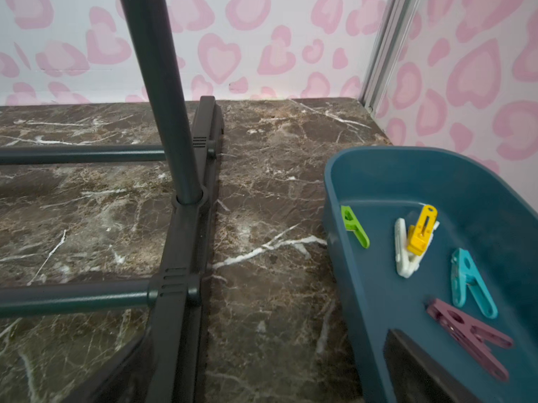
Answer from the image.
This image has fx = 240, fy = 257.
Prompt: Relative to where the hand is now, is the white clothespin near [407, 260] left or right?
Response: Right.

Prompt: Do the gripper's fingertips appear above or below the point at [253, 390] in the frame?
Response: Above.

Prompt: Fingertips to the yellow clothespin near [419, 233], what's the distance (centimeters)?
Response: About 17.7 centimeters.

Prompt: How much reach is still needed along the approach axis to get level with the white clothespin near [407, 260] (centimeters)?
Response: About 10.2 centimeters.

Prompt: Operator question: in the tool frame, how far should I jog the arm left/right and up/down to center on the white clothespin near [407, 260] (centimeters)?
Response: 12.2 centimeters to the right / 5.8 centimeters down.

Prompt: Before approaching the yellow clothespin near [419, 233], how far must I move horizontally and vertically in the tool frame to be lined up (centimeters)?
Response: 13.2 centimeters to the right / 3.8 centimeters down.

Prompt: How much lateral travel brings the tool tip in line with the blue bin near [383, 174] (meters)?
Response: 0.120 meters to the right.

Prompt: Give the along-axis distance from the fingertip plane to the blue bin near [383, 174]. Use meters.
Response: About 0.172 meters.

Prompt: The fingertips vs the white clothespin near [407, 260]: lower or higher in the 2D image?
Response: Lower.

